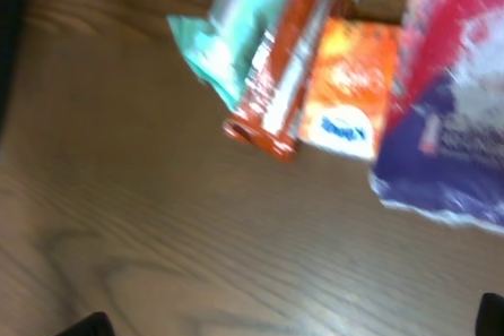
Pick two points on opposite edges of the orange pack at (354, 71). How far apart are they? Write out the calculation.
Actual span ≈ 7.2 cm
Edge pixels: (336, 151), (365, 23)
Apparent span = √((365 − 336)² + (151 − 23)²) = 131 px
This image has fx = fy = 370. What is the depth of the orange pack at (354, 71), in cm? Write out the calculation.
Depth = focal length × actual span ÷ apparent span = 370 × 7.2 ÷ 131 = 20.3 cm
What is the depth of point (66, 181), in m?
0.36
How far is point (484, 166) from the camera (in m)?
0.15
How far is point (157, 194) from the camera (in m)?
0.31
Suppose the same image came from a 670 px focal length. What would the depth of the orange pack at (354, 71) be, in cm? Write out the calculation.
Depth = focal length × actual span ÷ apparent span = 670 × 7.2 ÷ 131 = 36.8 cm
